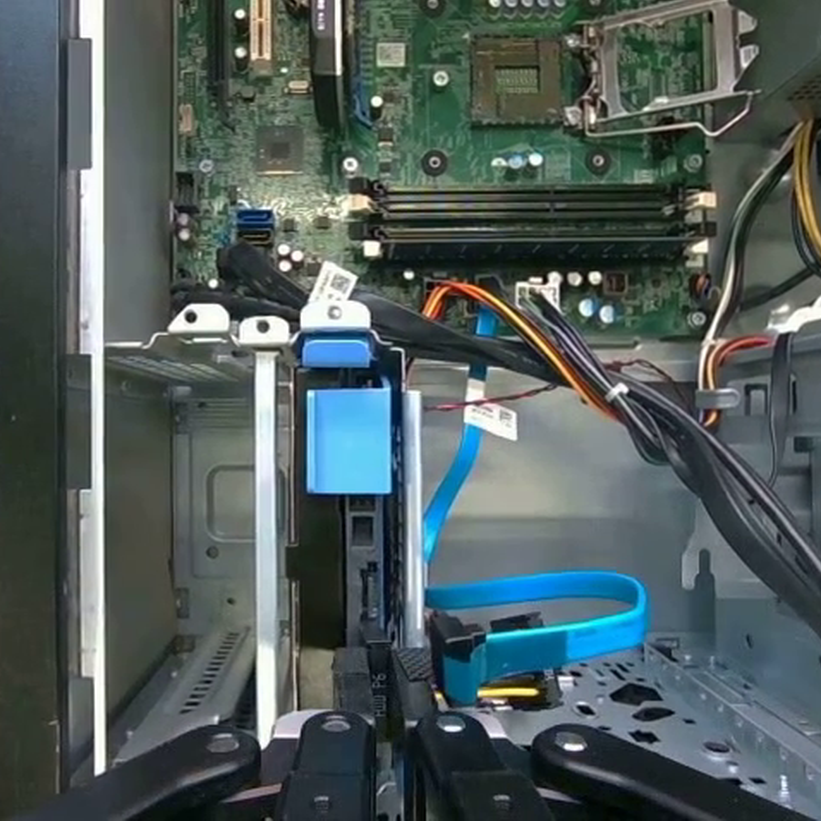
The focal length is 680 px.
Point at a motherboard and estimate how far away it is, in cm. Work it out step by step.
Location: (394, 138)
Opposite edges: (177, 170), (705, 170)
Span in the image = 705 - 177 = 528 px
Real span ~ 24.2 cm
Depth = focal length * real span / span in the image = 680 * 24.2 / 528 = 31.2 cm
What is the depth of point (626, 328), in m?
0.31
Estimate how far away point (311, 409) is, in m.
0.17
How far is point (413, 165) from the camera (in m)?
0.31
